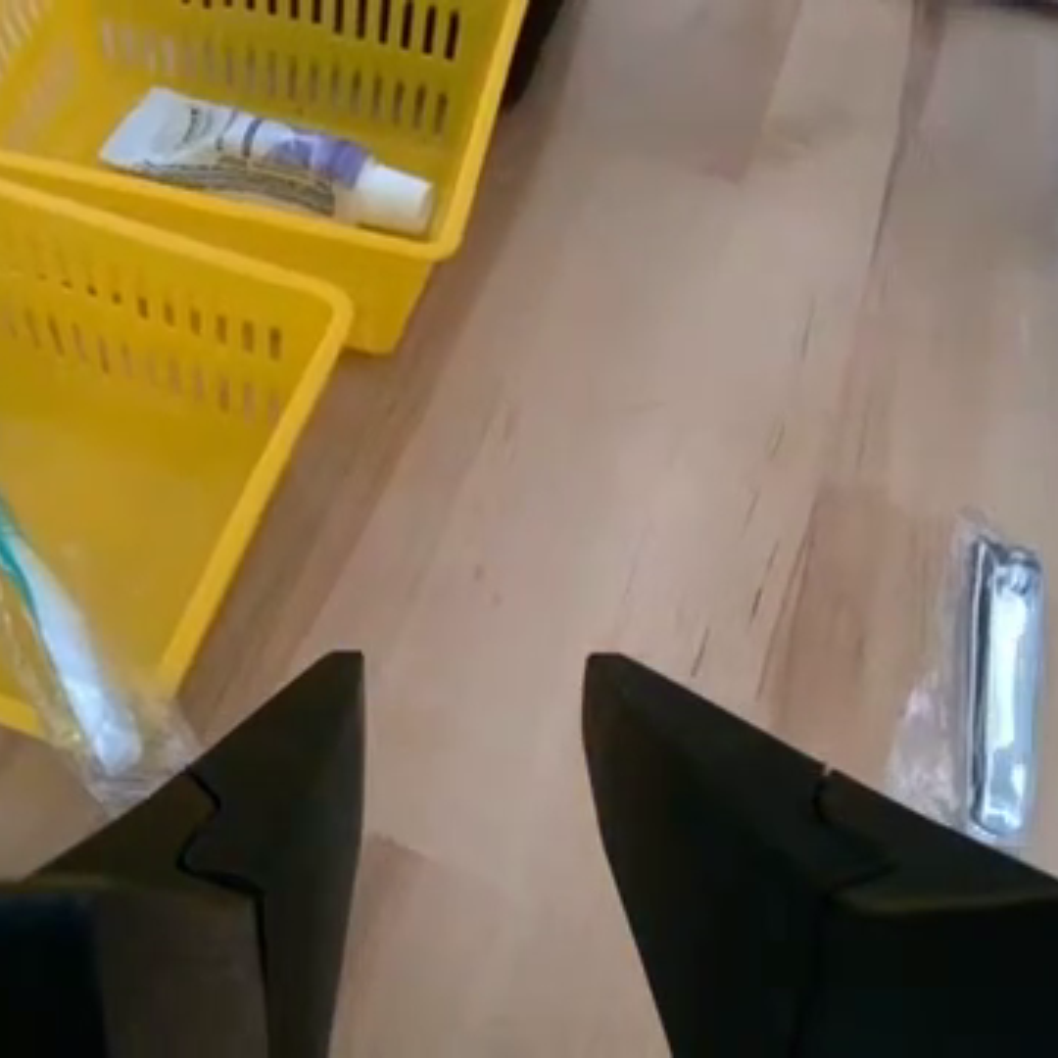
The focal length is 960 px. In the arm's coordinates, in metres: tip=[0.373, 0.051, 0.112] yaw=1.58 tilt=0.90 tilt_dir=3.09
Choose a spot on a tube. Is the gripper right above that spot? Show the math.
Tube: pixel (271, 160)
Going straight down, the gripper lands at: (403, 903)
Error right in the picture ≈ -0.040 m
Error up in the picture ≈ 0.200 m
Picture right, in the arm's axes = (cos(yaw), sin(yaw)) = (cos(1.58), sin(1.58)) = (-0.009, 1.000)
Picture up, in the arm's axes = (-sin(yaw), cos(yaw)) = (-1.000, -0.009)
Move = error right × picture right + error up × picture up = -0.040 × (-0.009, 1.000) + 0.200 × (-1.000, -0.009) = (-0.200, -0.042) m
New position = tip + move = (0.373, 0.051) + (-0.200, -0.042) = (0.173, 0.009) m
Distance to move = √((-0.200)² + (-0.042)²) = 0.204 m
Lined up (within 0.02 m)? 0.204 ≥ 0.02, so no
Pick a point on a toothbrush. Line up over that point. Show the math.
Toothbrush: pixel (16, 571)
Going straight down, the gripper lands at: (403, 903)
Error right in the picture ≈ -0.079 m
Error up in the picture ≈ 0.050 m
Picture right, in the arm's axes = (cos(yaw), sin(yaw)) = (cos(1.58), sin(1.58)) = (-0.009, 1.000)
Picture up, in the arm's axes = (-sin(yaw), cos(yaw)) = (-1.000, -0.009)
Move = error right × picture right + error up × picture up = -0.079 × (-0.009, 1.000) + 0.050 × (-1.000, -0.009) = (-0.049, -0.079) m
New position = tip + move = (0.373, 0.051) + (-0.049, -0.079) = (0.324, -0.028) m
Distance to move = √((-0.049)² + (-0.079)²) = 0.093 m
Already lined up (within 0.02 m)? 0.093 ≥ 0.02, so no
